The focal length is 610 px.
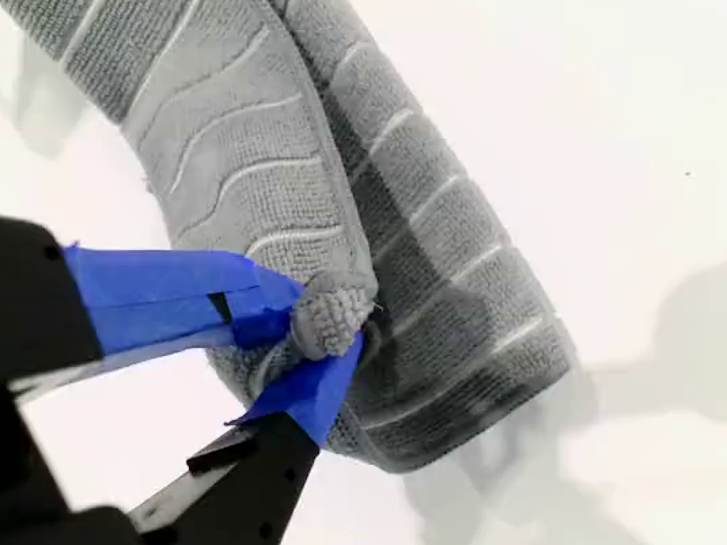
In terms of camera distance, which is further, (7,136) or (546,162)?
(7,136)

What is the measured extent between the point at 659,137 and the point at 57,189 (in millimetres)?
264

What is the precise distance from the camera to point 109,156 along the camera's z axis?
277 mm

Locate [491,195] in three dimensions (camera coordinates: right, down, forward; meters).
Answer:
(0.041, -0.025, 0.193)

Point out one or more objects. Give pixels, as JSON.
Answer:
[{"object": "towel", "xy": [227, 121]}]

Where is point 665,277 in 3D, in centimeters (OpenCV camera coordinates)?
(8.7, 0.2, 17.3)

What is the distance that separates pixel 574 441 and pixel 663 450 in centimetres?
2.7

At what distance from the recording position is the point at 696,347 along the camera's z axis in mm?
174

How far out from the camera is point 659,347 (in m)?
0.179

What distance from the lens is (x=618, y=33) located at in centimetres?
16.4

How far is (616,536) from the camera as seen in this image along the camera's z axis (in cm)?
19.0

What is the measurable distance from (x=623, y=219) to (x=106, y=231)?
22.5cm

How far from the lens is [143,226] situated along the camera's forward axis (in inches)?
10.91

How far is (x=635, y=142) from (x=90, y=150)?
9.00 inches

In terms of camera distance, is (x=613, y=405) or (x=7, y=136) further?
(x=7, y=136)

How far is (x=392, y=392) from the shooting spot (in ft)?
0.566

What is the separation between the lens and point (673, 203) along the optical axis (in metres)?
0.167
